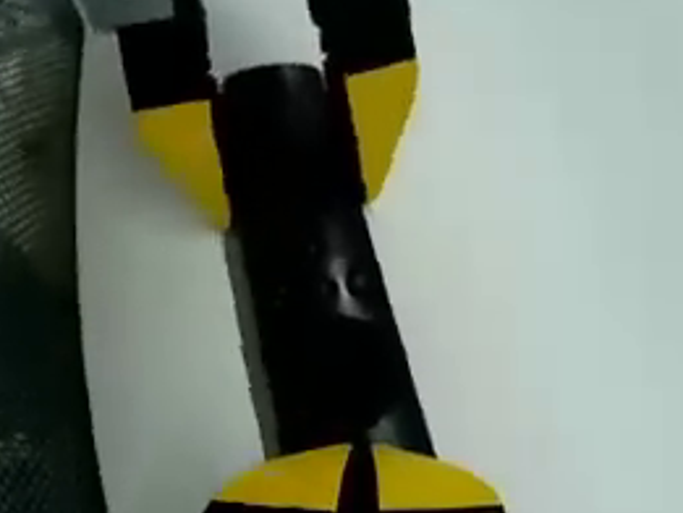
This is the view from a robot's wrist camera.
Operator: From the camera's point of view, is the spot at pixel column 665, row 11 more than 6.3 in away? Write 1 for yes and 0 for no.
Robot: 1
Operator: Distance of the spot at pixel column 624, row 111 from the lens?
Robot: 7.5 in
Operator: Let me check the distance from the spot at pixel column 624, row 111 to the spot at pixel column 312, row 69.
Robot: 4.8 in
